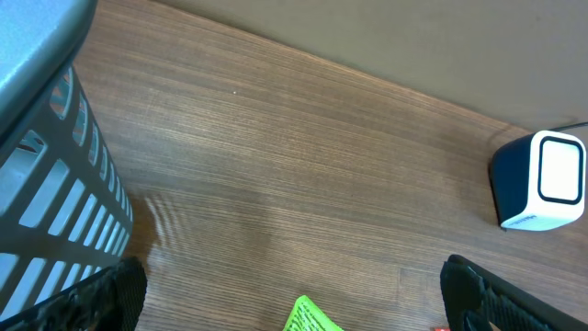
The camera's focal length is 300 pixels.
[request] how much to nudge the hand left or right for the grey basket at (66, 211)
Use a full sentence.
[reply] Relative to the jaws, the side-to-side position of the grey basket at (66, 211) is 0.117m left.
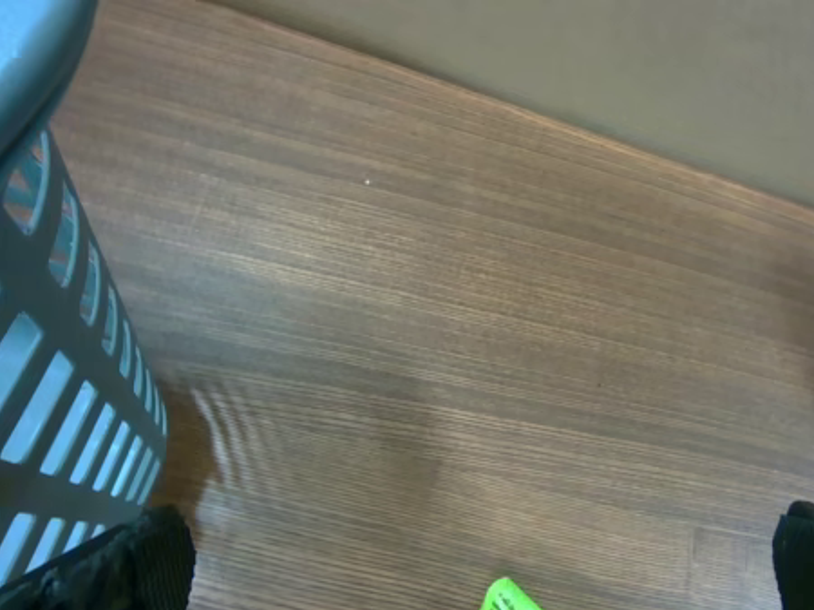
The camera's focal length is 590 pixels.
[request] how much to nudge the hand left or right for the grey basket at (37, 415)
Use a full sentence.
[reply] Relative to the jaws, the side-to-side position of the grey basket at (37, 415) is 0.117m left.
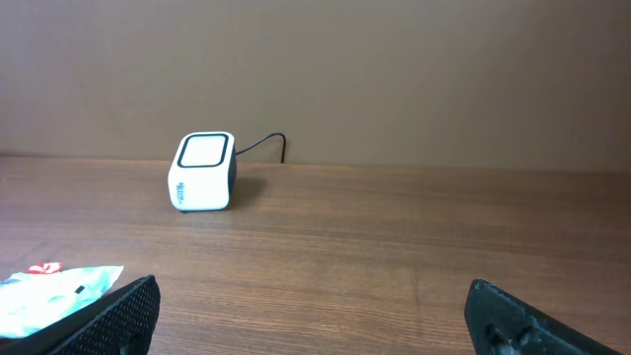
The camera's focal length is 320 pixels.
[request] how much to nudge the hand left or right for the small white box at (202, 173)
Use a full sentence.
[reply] Relative to the jaws, the side-to-side position of the small white box at (202, 173) is 0.164m left.
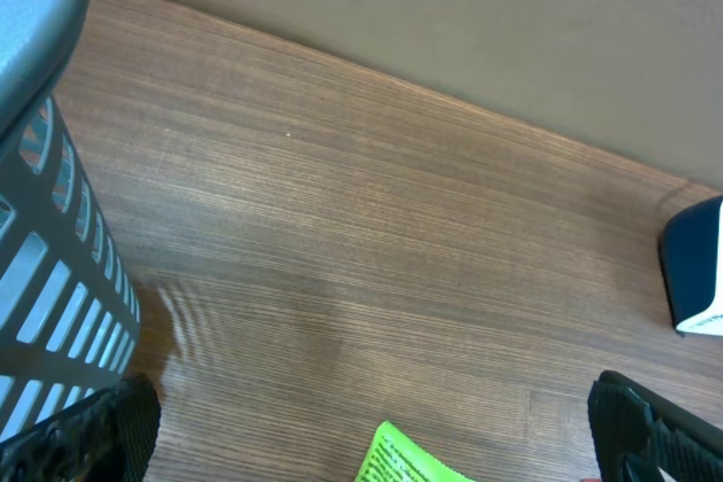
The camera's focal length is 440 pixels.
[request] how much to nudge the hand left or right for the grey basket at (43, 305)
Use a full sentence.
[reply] Relative to the jaws, the side-to-side position of the grey basket at (43, 305) is 0.117m left.
